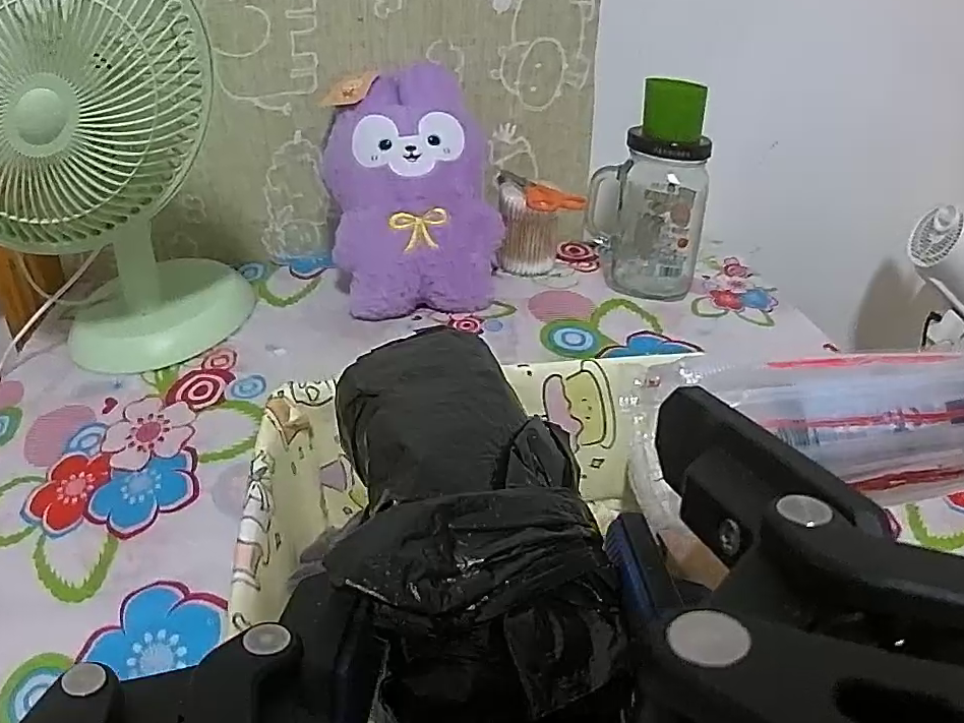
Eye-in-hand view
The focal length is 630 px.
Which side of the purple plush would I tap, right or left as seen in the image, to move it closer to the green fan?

Right.

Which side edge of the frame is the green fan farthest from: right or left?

Right.

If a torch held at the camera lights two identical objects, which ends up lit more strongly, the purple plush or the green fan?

The green fan.

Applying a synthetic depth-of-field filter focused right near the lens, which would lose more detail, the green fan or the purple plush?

The purple plush.

